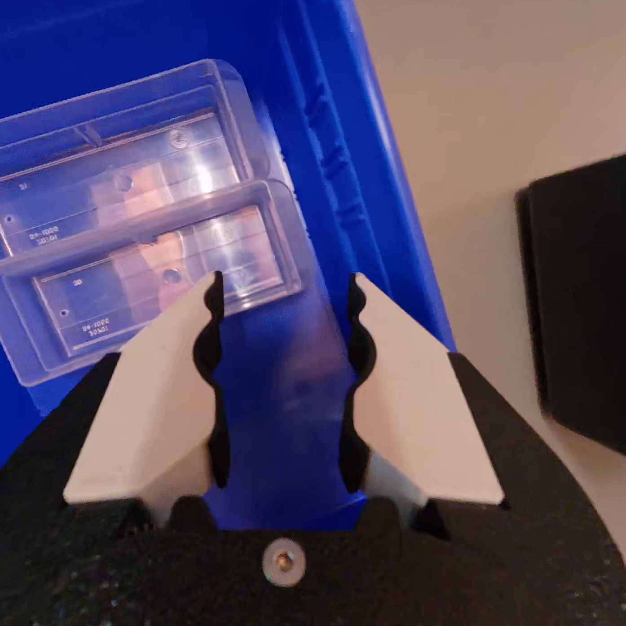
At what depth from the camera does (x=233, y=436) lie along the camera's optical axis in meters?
0.224

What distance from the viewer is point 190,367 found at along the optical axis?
3.41 inches

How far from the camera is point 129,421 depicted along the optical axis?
0.072 meters

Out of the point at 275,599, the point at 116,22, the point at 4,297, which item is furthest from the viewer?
the point at 4,297

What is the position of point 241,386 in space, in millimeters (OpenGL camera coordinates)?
(-45, -46, -221)

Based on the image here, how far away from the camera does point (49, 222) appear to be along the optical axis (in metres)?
0.185

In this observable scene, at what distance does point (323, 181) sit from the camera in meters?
0.169

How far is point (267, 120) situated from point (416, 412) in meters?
0.189

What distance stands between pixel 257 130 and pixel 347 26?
72 millimetres

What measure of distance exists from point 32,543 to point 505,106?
294 mm

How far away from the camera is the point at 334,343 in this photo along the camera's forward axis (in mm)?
230

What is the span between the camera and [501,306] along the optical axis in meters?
0.252

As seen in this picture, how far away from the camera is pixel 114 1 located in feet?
0.390

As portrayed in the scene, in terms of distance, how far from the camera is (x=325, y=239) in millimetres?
195

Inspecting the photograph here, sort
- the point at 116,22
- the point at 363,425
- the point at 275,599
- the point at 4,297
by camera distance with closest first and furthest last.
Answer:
the point at 275,599
the point at 363,425
the point at 116,22
the point at 4,297

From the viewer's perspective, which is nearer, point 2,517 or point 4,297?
point 2,517

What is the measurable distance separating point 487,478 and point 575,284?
0.191 metres

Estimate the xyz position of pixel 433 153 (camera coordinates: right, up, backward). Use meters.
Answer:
(0.073, 0.098, -0.230)

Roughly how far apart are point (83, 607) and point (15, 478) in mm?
30

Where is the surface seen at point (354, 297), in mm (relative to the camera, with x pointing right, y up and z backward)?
(14, 5, -125)

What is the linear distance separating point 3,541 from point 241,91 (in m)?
0.184
